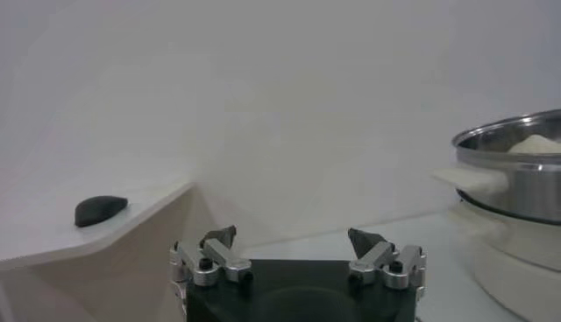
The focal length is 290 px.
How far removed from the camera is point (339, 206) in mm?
700

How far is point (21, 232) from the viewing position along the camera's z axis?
600mm

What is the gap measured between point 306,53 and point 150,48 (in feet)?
1.162

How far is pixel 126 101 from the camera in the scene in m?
0.683

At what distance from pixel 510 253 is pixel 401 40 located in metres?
0.454

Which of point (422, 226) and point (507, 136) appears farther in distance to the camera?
point (422, 226)

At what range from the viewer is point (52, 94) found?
68.8 centimetres

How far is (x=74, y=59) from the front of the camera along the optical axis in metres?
0.666

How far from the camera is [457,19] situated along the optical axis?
23.20 inches

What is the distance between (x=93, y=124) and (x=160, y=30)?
0.939 ft

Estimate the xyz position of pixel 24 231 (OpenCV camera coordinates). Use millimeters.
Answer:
(-541, 146, 601)

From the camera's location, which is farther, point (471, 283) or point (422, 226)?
point (422, 226)

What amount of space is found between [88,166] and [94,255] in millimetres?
261

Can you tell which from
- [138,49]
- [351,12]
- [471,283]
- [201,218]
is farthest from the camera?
[201,218]

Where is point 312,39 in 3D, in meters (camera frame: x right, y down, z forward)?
(0.066, -0.265, 0.621)

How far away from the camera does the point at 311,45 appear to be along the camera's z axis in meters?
0.624

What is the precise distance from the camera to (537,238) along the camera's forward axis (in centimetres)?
30.7

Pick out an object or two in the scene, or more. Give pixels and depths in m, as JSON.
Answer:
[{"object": "steamer", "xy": [513, 165], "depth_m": 0.309}]
